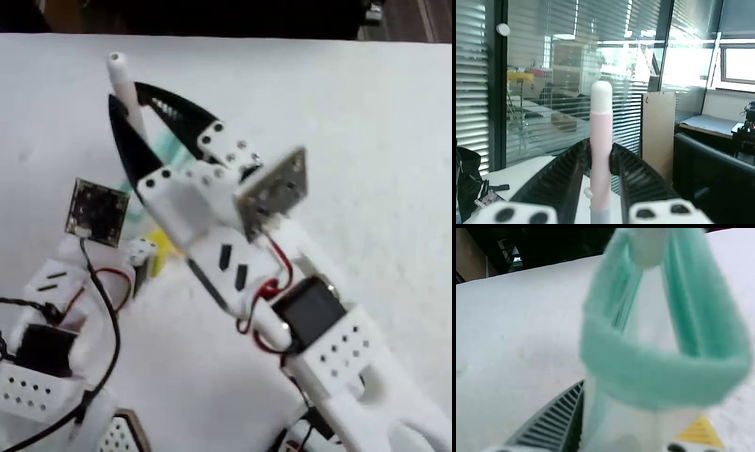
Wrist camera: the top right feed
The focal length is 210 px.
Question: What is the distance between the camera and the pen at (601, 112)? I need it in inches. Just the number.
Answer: 4.6

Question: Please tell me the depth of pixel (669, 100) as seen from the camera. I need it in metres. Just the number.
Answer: 1.259

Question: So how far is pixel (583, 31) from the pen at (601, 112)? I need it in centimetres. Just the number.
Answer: 74.4

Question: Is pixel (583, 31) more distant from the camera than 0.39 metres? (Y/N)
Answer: Y

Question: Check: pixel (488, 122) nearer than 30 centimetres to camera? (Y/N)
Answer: N

